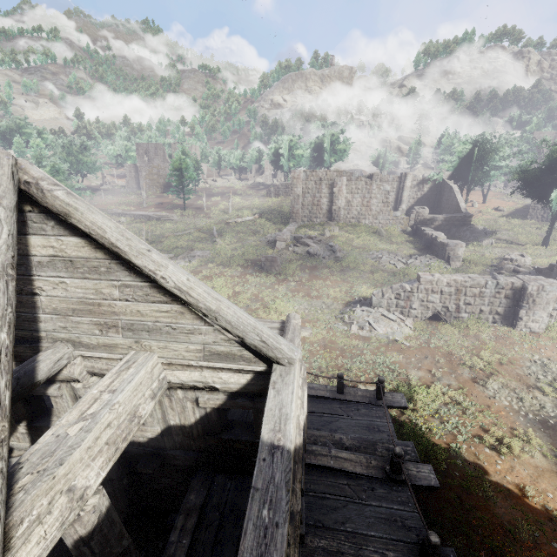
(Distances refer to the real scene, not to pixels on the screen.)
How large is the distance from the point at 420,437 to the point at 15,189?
1129 cm

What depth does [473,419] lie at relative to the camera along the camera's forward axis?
9.39m

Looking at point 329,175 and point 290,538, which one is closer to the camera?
point 290,538

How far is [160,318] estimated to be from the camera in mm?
4688

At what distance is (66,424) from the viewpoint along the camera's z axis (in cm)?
347

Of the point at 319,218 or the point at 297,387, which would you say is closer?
the point at 297,387

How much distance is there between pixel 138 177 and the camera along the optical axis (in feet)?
230

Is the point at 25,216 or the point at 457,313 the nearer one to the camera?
the point at 25,216

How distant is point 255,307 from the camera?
16.3 metres

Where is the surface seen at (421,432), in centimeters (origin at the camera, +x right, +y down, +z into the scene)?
(457, 493, 888)

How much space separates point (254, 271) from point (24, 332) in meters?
15.7

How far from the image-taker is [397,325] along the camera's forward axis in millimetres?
14688

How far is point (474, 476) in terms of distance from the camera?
769 centimetres

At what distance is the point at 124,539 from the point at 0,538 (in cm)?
239

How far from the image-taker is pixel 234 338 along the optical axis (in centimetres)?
577

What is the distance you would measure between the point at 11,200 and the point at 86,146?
82.2 metres

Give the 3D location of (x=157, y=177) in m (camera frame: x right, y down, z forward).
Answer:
(-29.27, -24.62, 67.62)

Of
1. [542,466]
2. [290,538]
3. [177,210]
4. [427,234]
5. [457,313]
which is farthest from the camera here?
[177,210]

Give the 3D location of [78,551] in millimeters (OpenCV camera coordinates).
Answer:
(-2492, 3404, 3475)

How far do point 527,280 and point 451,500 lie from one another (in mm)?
11563

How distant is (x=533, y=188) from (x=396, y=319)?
2249cm

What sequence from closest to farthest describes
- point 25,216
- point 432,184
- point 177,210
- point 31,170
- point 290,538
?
point 290,538 → point 31,170 → point 25,216 → point 432,184 → point 177,210

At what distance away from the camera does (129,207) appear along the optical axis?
53844mm
